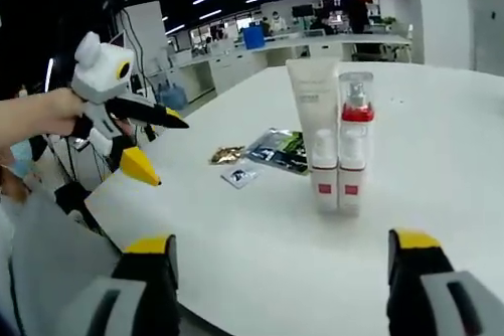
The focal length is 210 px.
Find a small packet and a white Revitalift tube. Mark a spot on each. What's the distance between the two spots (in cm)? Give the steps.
Small packet: at (244, 172), depth ≈ 37.6 cm
White Revitalift tube: at (314, 75), depth ≈ 22.9 cm
Offset across the image ≈ 16.6 cm
Depth offset = 37.6 - 22.9 = 14.7 cm
Total distance = √(offset across the image² + depth offset²) = √(16.6² + 14.7²) = 22.2 cm
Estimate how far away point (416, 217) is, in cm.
21.9
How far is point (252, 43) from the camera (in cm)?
279.6
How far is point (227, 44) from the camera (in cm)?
295.4
